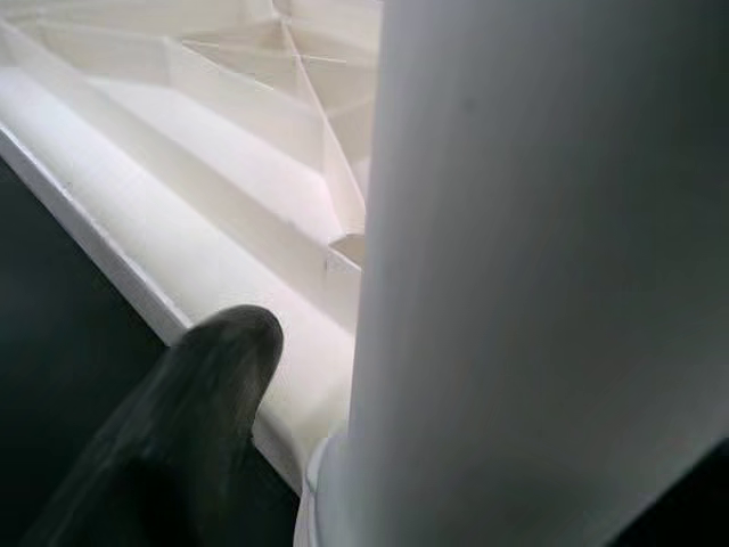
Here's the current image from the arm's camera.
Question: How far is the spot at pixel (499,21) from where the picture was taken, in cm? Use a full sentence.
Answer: Relative to the camera, the spot at pixel (499,21) sits at a depth of 5.3 cm.

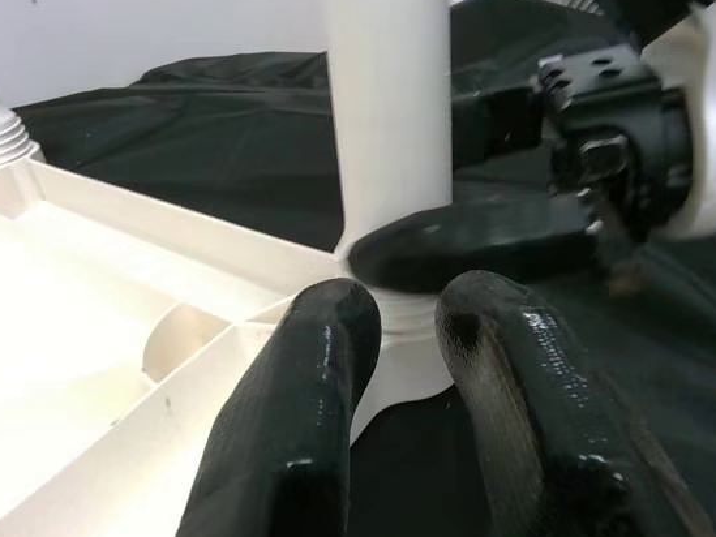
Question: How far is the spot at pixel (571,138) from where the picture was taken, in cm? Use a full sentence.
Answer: Relative to the camera, the spot at pixel (571,138) sits at a depth of 15.7 cm.

